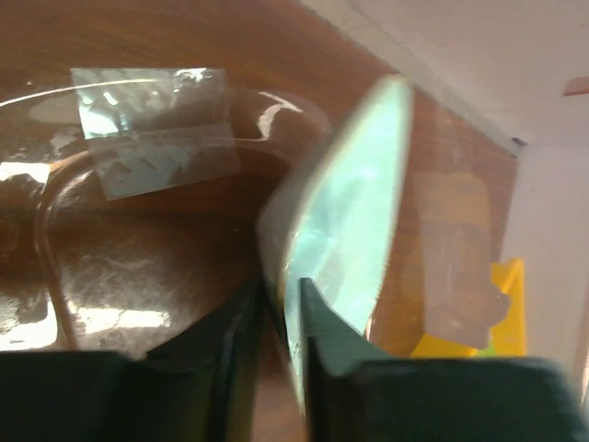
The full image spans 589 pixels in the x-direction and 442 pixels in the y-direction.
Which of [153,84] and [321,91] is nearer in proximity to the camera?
[153,84]

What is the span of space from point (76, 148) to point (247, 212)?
0.093m

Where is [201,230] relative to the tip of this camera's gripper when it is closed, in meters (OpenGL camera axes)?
(-0.046, 0.021, -0.048)

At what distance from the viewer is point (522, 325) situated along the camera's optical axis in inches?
20.15

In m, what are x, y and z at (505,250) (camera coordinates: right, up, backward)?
(0.367, -0.048, -0.637)

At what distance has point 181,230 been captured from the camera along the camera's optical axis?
18.8cm

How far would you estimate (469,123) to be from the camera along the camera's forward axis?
0.412 meters

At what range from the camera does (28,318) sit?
0.148 meters

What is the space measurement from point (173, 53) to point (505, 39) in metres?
0.263

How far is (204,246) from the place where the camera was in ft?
0.653

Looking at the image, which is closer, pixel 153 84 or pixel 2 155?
pixel 2 155

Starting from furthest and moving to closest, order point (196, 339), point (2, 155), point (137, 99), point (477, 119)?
point (477, 119)
point (137, 99)
point (2, 155)
point (196, 339)

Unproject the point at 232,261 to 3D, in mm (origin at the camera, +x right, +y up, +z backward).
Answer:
(-40, -23, -214)

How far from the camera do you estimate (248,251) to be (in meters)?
0.220

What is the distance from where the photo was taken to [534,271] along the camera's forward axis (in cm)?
60.4

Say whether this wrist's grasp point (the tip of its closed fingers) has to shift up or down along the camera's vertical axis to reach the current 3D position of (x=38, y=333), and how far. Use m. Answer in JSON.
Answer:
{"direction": "down", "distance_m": 0.023}

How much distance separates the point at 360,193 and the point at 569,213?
22.16 inches

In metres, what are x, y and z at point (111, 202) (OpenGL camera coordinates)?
(-0.086, 0.010, -0.162)

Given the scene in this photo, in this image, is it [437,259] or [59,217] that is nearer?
[59,217]

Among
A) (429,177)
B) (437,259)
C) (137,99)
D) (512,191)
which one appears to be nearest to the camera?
(137,99)

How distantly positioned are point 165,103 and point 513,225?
25.30 inches

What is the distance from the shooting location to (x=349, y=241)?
0.645 ft

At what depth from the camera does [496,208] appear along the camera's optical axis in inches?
21.00

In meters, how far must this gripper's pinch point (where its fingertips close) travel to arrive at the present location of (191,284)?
0.072

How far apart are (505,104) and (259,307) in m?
0.439

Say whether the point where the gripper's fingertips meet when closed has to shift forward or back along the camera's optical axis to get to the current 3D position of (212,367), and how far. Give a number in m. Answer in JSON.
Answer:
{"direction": "back", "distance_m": 0.088}

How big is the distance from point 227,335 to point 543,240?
668 mm
